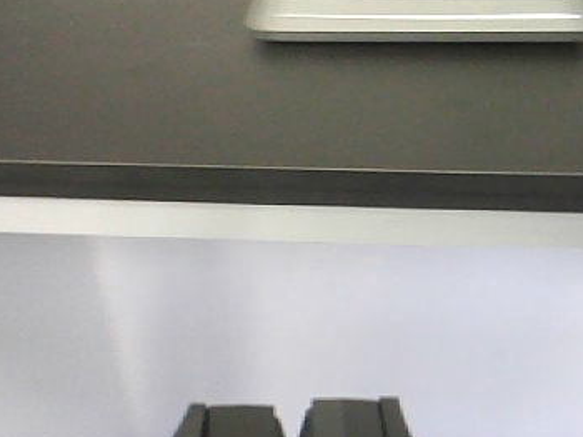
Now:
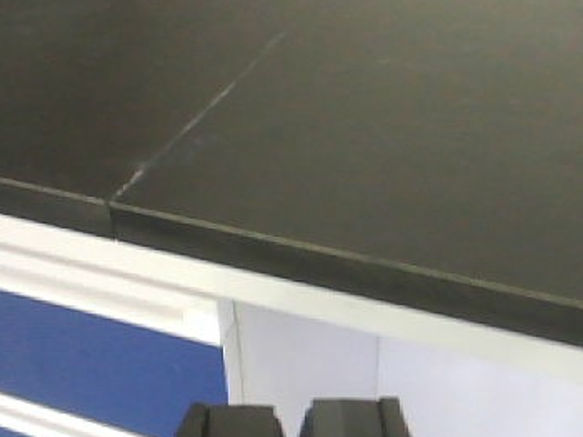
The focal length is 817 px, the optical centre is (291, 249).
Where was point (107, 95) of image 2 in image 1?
out of view
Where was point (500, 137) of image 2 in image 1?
[82, 62]
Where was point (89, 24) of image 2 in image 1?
out of view
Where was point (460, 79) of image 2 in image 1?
[60, 24]
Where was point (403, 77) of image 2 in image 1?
[10, 28]
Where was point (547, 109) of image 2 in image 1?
[127, 38]
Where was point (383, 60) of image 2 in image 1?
out of view
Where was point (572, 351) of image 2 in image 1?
[127, 209]
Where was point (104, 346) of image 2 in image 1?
out of view
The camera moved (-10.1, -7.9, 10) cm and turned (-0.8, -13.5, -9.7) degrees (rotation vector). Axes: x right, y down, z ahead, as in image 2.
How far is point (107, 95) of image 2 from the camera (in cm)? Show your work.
Same point in image 1: out of view, so can't triangulate
Depth ~ 51.9 cm
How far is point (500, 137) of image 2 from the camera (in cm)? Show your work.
Same point in image 1: (82, 62)
Lens distortion: small
Without the rotation = (82, 62) rotated by (0.8, 13.5, 9.7) degrees = (312, 39)
Shift in x = 312 - 500 = -188 px
Pixels from centre = 312 - 291 = 21 px
Depth = (focal length * move right - pixels from centre * move ahead) / shift = (817 * (-10.1) - 21 * 10) / (-188) = (-8251.7 - 210) / (-188) = -8461.7 / (-188) = 45.0 cm
